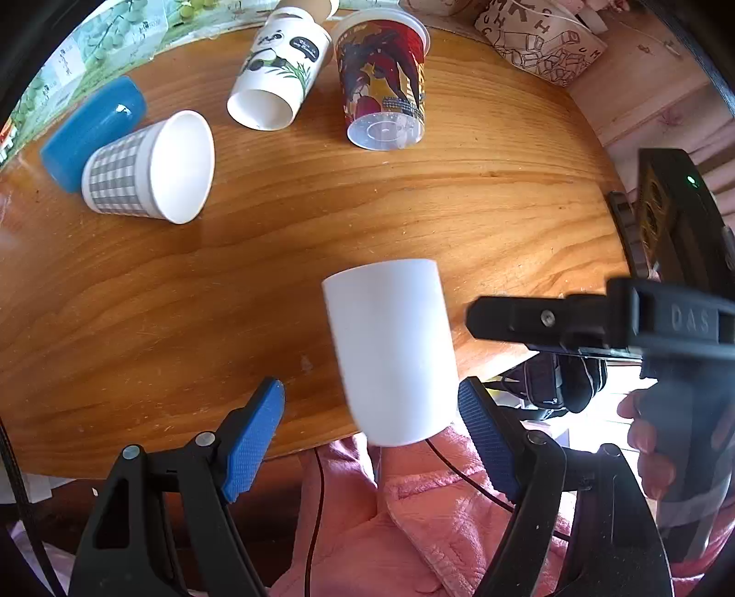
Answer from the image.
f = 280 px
Tell me how far into the scene the surface at 588,232 sits, measured from the camera.
Options: 0.479 m | 0.855 m | 0.268 m
0.268 m
Tell me how far into the scene the surface at 240,349 sits, measured from the camera.
Options: 0.513 m | 0.164 m | 0.290 m
0.164 m
Tell me how far into the scene the surface at 484,240 sits, measured from the camera.
Options: 0.218 m | 1.390 m | 0.404 m | 0.749 m
0.218 m
Tell me how far into the scene the surface at 366,408 sits, measured from the camera.
Options: 0.065 m | 0.136 m
0.136 m
Tell me how far into the scene the surface at 491,411 sits, measured from the camera.
Options: 0.086 m | 0.129 m | 0.057 m
0.086 m
Tell me how far into the scene the surface at 181,253 sits, measured from the camera.
Options: 0.078 m | 0.159 m
0.159 m
